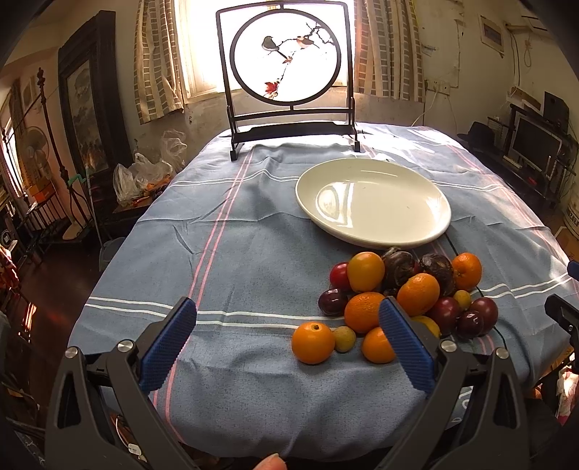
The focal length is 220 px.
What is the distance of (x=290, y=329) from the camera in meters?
0.207

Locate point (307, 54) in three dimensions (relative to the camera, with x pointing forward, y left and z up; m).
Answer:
(0.449, -0.056, 0.493)

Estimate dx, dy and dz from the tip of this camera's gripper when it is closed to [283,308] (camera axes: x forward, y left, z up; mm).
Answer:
(97, 3, -41)

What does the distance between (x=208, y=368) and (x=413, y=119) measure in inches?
59.87

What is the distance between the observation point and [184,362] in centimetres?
17.0

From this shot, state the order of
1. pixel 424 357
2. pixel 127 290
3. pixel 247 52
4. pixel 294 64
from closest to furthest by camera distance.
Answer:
pixel 424 357
pixel 127 290
pixel 247 52
pixel 294 64

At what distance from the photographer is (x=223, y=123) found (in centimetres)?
120.6

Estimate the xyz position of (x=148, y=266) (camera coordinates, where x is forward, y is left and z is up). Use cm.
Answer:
(28.0, 20.3, -4.2)

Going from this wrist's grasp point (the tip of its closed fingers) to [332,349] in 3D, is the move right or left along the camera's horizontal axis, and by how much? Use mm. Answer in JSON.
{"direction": "right", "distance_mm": 38}

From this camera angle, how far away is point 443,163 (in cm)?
48.7

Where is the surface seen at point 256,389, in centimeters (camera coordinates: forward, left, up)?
(15.2, 2.6, -12.7)

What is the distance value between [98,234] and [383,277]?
1883mm

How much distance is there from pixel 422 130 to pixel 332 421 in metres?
0.989

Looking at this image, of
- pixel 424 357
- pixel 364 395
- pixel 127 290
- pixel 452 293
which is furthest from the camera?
pixel 127 290

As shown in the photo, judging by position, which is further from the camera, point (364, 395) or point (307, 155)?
point (307, 155)

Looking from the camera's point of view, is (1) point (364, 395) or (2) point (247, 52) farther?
(2) point (247, 52)

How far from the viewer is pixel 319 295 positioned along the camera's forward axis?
0.770ft

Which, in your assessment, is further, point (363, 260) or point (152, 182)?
point (152, 182)

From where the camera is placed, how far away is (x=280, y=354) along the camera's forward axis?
0.183 meters

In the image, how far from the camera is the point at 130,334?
19.4 cm

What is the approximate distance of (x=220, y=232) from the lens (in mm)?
331

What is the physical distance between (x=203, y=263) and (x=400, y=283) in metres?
0.242

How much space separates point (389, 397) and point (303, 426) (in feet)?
0.235

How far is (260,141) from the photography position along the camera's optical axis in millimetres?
642

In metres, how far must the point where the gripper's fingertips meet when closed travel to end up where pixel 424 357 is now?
0.086

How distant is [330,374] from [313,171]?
335mm

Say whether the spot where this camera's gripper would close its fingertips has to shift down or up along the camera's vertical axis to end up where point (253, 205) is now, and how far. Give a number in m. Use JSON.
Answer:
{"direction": "up", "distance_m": 0.090}
